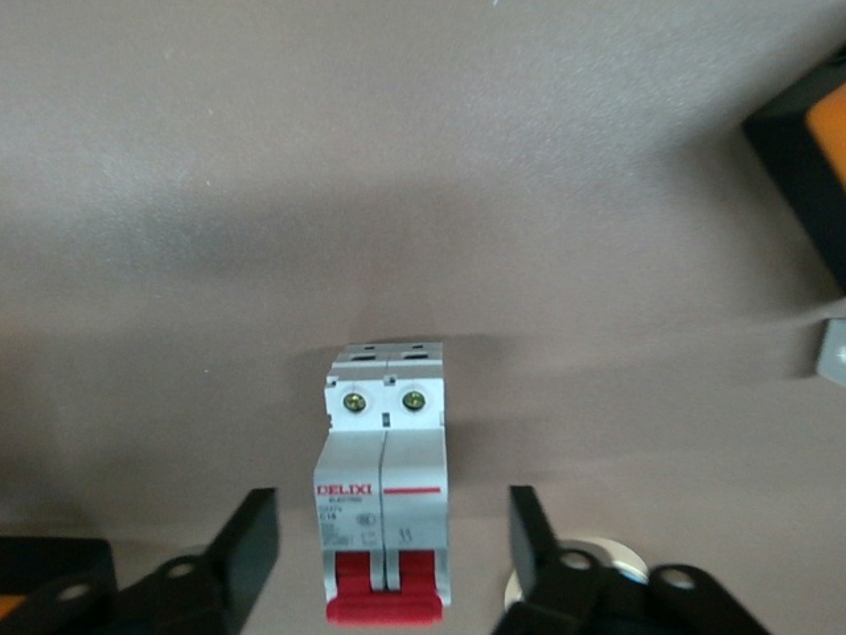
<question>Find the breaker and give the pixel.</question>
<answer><384, 482></answer>
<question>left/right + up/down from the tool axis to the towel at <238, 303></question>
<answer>not in this picture</answer>
